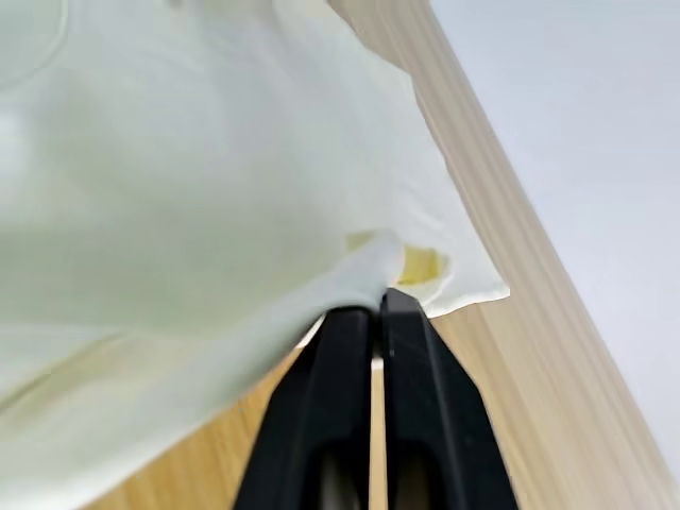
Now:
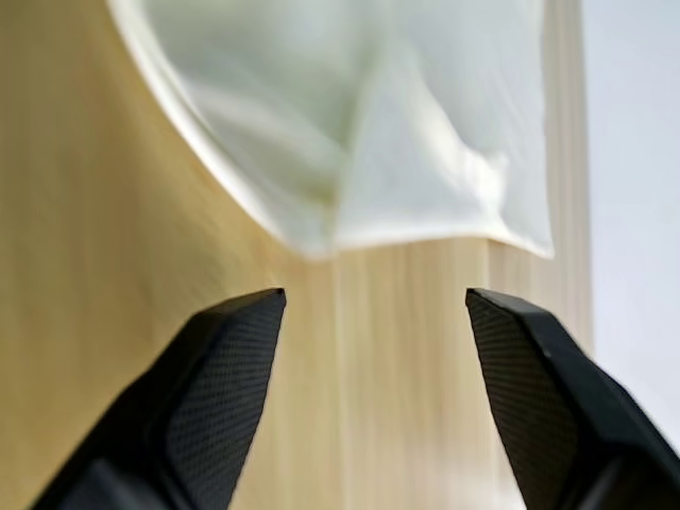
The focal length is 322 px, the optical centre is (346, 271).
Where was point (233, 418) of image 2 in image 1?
on the gripper
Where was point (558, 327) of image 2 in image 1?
on the gripper
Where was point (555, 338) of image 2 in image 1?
on the gripper
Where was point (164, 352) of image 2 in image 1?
on the gripper
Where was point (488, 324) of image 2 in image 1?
on the gripper
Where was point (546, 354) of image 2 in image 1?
on the gripper
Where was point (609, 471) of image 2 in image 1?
on the gripper
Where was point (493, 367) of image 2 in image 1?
on the gripper
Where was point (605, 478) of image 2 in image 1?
on the gripper
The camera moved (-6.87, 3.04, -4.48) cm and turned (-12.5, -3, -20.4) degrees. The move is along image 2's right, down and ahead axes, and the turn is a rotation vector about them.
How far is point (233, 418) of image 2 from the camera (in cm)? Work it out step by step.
In image 1: it moves with the camera, so can't triangulate
Estimated depth ≈ 6.8 cm
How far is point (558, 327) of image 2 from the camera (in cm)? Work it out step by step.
In image 1: it moves with the camera, so can't triangulate
Estimated depth ≈ 6.7 cm
